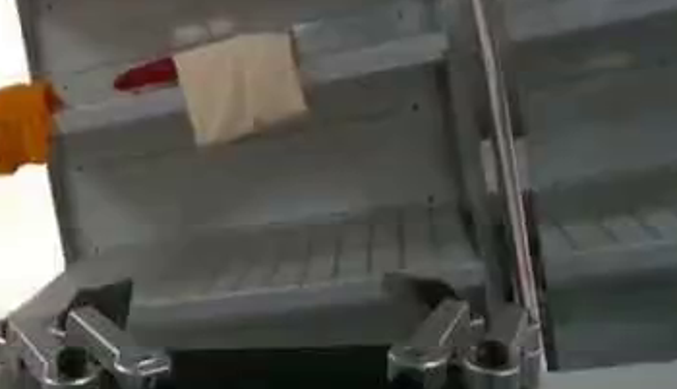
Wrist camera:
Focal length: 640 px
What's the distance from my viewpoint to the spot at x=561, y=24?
About 99.4 cm.

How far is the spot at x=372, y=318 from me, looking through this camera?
About 145.7 cm.

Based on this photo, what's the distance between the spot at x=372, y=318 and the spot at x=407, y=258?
About 34.7 cm.

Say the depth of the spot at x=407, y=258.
About 115.3 cm.

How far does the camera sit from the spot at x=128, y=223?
About 148.8 cm.

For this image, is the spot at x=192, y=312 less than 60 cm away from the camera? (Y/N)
N.

